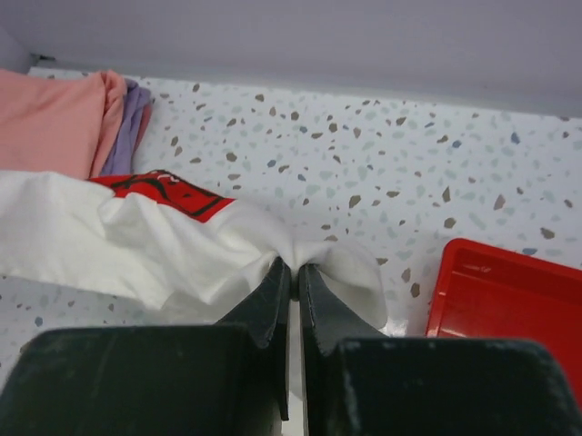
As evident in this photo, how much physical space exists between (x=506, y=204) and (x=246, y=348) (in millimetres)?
569

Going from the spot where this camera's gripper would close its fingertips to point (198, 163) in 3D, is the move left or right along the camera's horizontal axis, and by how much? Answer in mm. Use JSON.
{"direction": "left", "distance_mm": 166}

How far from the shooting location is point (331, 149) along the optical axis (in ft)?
1.91

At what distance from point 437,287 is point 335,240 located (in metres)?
0.16

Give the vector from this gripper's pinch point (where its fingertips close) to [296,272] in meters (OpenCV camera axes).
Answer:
(0.001, 0.000, -0.016)

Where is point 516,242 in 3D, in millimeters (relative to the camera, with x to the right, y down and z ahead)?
(305, 26, 496)

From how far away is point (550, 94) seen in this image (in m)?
0.56

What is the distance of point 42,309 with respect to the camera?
538 mm

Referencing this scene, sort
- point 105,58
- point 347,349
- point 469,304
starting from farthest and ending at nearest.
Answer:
1. point 105,58
2. point 469,304
3. point 347,349

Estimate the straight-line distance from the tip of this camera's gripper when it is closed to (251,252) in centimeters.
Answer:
2.3

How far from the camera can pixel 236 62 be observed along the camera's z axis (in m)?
0.65

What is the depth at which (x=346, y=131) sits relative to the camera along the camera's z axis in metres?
0.59

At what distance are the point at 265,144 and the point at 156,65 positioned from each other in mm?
302

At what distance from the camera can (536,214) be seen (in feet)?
1.66

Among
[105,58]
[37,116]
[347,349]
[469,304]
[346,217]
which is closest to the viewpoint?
[347,349]

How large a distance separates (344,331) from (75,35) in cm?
83.8

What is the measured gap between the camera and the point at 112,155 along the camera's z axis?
572mm

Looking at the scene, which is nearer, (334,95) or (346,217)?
(346,217)

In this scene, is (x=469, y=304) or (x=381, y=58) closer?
(x=469, y=304)

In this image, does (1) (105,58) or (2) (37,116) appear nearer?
(2) (37,116)

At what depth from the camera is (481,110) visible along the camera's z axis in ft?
1.90

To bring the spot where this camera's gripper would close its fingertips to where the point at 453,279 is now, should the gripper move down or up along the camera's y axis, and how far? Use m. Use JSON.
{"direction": "down", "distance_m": 0.057}

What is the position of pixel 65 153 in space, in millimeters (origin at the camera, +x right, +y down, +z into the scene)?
(-358, -109, 545)

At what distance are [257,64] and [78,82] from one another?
300 mm

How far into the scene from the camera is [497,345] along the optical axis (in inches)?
1.30

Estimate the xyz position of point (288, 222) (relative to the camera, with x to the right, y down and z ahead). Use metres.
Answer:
(-0.014, -0.002, 0.546)

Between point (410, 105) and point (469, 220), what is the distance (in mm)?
218
